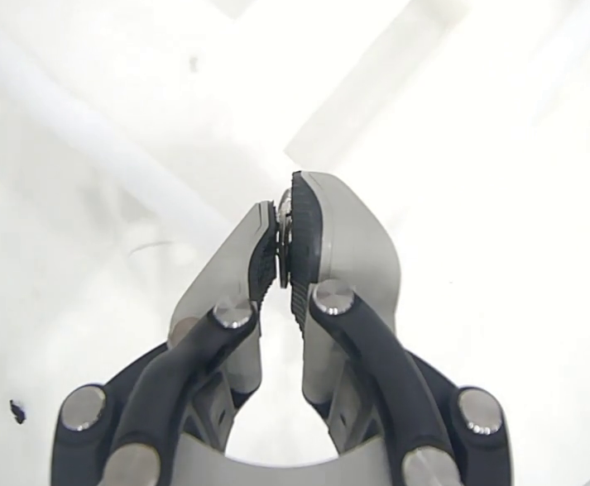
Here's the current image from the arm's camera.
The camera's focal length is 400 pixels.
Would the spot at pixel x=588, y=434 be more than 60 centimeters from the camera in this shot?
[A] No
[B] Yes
A
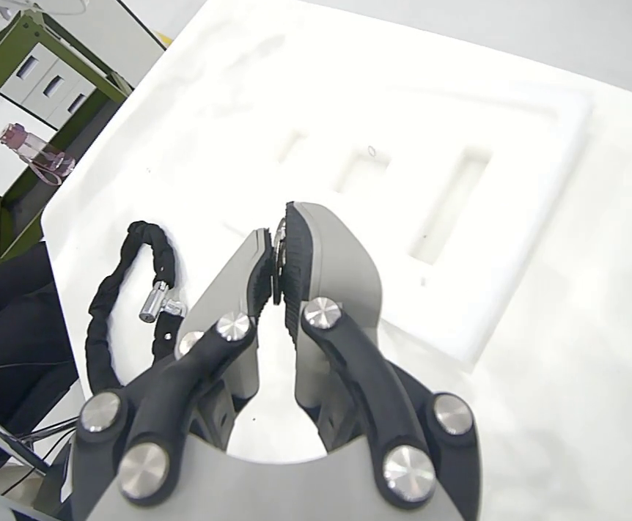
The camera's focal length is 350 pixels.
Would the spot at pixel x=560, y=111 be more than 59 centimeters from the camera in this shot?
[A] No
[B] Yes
A
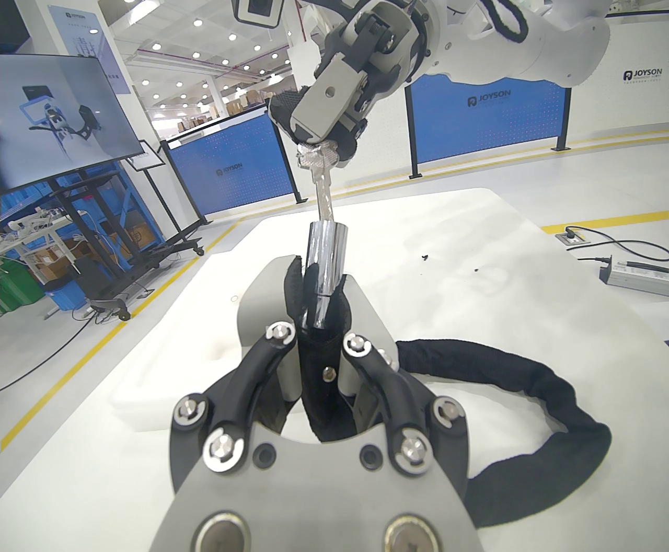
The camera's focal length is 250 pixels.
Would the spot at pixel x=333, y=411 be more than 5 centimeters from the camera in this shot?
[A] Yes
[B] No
A
